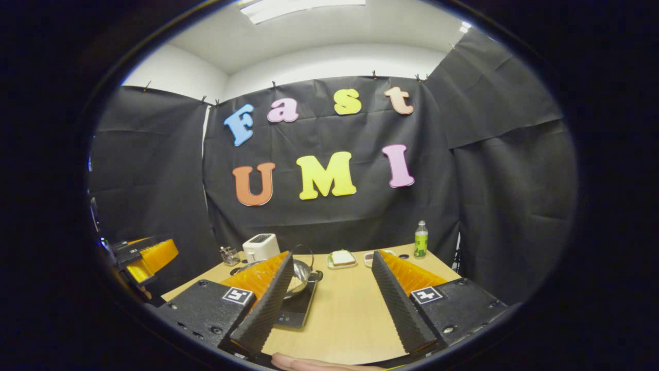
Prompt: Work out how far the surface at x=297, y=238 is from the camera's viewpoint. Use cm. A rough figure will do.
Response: 103 cm

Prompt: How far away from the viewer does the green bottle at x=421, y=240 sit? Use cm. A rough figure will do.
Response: 63 cm

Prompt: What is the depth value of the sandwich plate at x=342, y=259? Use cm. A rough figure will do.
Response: 75 cm

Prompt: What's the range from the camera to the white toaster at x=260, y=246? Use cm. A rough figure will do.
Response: 69 cm

